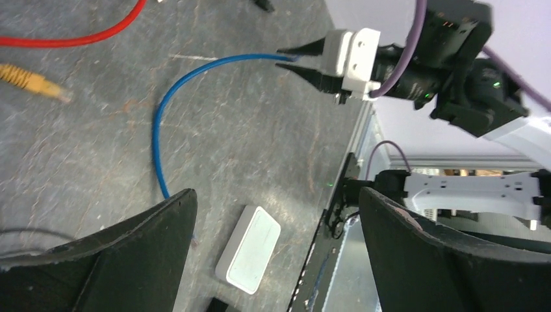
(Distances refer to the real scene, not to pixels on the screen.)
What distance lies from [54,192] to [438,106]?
39.1 centimetres

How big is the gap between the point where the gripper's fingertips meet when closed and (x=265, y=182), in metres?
0.289

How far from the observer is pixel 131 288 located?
0.083m

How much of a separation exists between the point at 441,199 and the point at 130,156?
1.619ft

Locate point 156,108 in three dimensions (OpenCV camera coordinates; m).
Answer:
(-0.130, -0.051, 0.293)

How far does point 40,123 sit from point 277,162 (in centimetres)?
30.7

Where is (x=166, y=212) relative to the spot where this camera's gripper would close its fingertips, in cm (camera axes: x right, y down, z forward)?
(-4.2, 0.3, -4.2)

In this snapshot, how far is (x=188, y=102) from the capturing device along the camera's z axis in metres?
0.326

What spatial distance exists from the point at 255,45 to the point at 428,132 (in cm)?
62.4

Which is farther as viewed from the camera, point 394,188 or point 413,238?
point 394,188

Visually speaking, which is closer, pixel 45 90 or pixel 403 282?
pixel 403 282

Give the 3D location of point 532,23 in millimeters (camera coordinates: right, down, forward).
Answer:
(470, -248, 519)

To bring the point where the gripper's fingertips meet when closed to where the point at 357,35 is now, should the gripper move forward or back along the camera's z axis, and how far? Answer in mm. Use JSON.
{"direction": "forward", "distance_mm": 98}

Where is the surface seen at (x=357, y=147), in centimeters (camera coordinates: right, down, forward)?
(20.1, -2.4, 72.7)

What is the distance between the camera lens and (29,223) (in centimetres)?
21.2

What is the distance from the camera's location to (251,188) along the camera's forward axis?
411mm

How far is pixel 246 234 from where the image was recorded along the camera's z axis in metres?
0.371

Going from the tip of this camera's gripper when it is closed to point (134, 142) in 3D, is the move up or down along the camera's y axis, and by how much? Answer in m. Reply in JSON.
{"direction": "up", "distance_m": 0.033}

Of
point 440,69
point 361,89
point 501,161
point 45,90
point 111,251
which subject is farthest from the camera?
point 501,161

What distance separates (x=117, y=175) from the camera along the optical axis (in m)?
0.262

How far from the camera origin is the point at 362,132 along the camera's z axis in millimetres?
754

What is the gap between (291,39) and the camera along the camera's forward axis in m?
0.493

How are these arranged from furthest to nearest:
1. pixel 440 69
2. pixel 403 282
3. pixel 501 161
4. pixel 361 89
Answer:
pixel 501 161 → pixel 440 69 → pixel 361 89 → pixel 403 282

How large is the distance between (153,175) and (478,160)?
34.41 inches

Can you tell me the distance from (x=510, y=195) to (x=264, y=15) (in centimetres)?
47.6

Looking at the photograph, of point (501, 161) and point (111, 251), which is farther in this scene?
point (501, 161)

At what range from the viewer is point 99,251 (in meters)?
0.070
